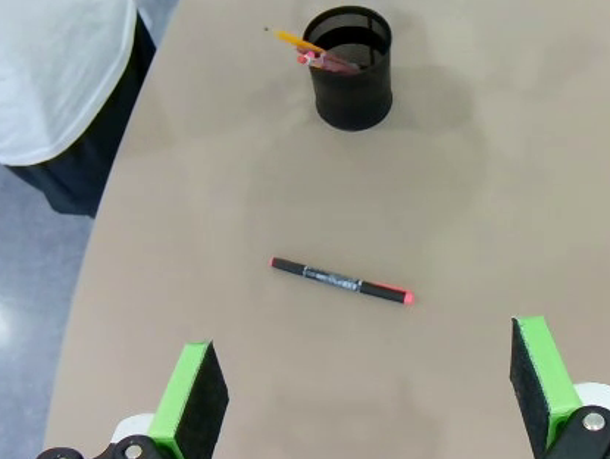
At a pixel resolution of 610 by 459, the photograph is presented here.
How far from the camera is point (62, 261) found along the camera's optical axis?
161.1 centimetres

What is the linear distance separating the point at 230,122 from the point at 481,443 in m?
0.408

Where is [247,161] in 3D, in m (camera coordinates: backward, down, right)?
(-0.550, -0.070, -0.060)

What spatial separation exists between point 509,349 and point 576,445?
391 millimetres

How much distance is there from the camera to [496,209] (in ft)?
1.615

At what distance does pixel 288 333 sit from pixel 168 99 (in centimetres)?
30.3

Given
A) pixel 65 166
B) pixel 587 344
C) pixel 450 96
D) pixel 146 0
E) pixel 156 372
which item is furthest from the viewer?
pixel 146 0

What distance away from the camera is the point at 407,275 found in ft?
1.590

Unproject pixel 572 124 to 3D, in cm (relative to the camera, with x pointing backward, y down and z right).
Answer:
(-50.9, -11.0, 28.3)

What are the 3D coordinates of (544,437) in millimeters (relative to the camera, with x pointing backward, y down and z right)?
(-101, 46, 50)

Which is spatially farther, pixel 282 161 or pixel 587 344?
pixel 282 161

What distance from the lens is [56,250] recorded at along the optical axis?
1.626 metres

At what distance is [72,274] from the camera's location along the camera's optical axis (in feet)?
5.220

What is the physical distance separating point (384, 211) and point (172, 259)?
0.704 feet

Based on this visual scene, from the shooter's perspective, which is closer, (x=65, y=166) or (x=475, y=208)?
(x=475, y=208)

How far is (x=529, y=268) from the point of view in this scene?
0.468 metres

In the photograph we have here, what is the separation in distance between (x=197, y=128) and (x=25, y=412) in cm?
136.3

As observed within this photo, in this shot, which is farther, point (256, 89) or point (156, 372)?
point (256, 89)

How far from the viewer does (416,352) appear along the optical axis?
459 mm

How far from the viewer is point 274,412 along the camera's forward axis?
0.460 m

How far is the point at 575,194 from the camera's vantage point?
1.587 feet

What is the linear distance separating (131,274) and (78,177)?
0.980 ft

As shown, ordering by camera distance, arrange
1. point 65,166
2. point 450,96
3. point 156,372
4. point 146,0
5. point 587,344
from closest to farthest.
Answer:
point 587,344 → point 156,372 → point 450,96 → point 65,166 → point 146,0
